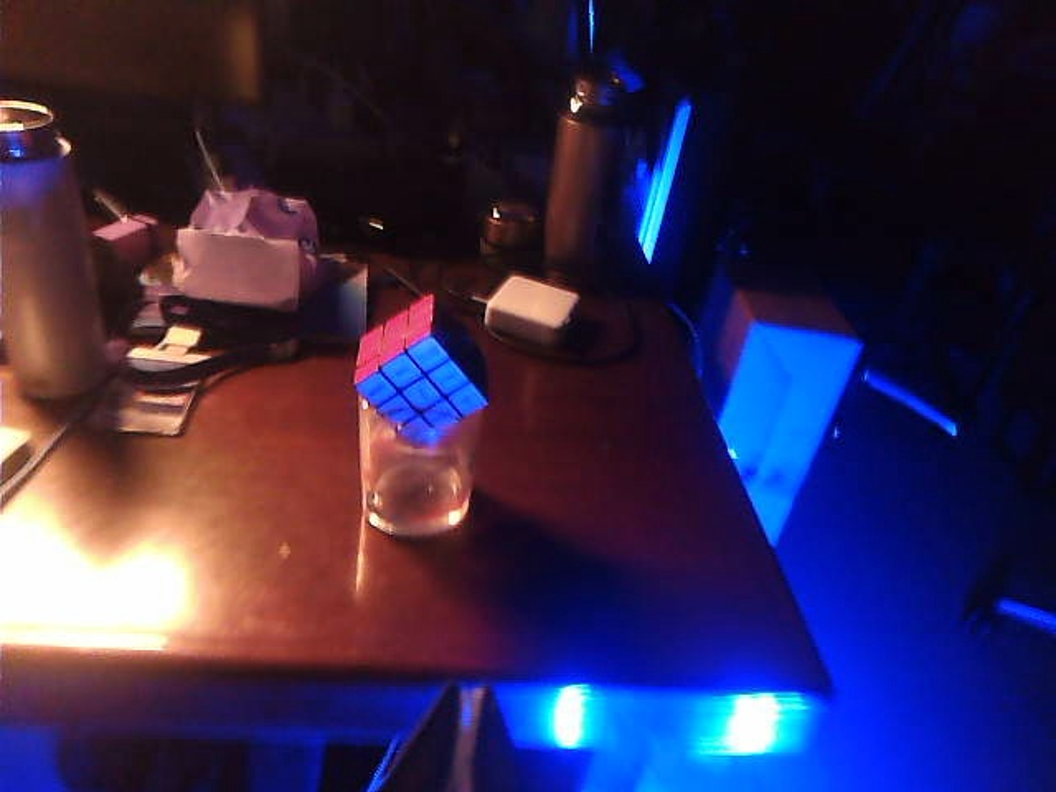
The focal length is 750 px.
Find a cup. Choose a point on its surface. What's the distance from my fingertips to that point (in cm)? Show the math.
Where the fingertips would meet: pixel (468, 698), depth: about 9.5 cm
Cup: pixel (416, 485), depth: about 47.5 cm
Ahead = object depth - fingertip depth = 47.5 - 9.5 = 38.0 cm
Right of the fingertips: about -7.0 cm
Down from the fingertips: about 1.8 cm
Straight-line distance = sqrt(ahead^2 + right^2 + down^2) = sqrt(38.0^2 + (-7.0)^2 + 1.8^2) = 38.7 cm
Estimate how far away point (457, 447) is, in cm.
47.0
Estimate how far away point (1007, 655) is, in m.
1.52
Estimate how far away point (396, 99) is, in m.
1.02
